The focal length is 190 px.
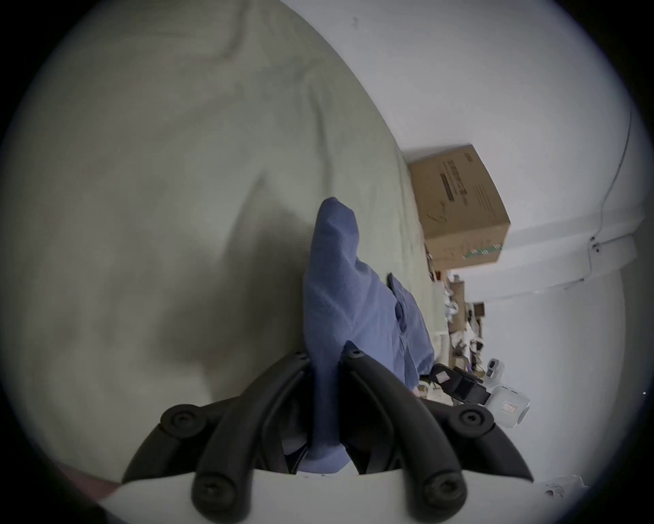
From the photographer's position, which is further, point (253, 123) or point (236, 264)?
point (253, 123)

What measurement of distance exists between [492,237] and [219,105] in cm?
120.0

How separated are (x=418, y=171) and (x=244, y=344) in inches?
52.43

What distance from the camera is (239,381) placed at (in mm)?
98

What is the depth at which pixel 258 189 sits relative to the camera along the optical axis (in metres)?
0.135

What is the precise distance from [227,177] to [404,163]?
121.8 centimetres

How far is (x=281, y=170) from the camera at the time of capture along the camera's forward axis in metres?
0.158

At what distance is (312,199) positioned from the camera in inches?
7.43

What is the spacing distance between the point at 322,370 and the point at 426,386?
46.13 inches

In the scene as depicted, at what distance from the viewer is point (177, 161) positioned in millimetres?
84

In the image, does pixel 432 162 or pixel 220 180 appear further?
pixel 432 162

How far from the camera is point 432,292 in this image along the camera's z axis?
897 mm

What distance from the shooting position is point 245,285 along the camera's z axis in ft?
0.384

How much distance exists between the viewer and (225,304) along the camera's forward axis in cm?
10.3

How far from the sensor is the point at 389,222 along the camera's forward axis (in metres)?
0.399

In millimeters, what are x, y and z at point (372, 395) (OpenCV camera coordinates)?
(17, 50, 61)

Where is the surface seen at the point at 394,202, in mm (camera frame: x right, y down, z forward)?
(183, -164, 489)

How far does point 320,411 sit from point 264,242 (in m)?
0.113

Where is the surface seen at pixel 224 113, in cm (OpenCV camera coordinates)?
(-8.3, -12.0, 11.1)

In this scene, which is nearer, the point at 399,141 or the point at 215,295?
the point at 215,295

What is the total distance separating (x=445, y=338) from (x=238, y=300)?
1.512m

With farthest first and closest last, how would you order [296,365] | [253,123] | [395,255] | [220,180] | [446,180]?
[446,180] → [395,255] → [253,123] → [220,180] → [296,365]

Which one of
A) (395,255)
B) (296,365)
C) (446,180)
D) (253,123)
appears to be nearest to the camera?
(296,365)
